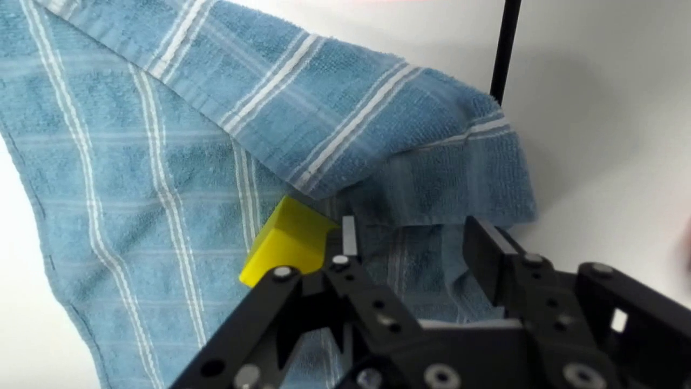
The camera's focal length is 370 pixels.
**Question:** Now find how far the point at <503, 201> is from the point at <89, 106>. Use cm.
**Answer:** 29.5

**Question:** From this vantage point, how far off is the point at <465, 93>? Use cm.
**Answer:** 22.9

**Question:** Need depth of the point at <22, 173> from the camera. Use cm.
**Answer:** 28.1

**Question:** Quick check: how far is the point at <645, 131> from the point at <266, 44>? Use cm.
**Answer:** 25.3

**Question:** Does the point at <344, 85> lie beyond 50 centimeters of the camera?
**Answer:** no

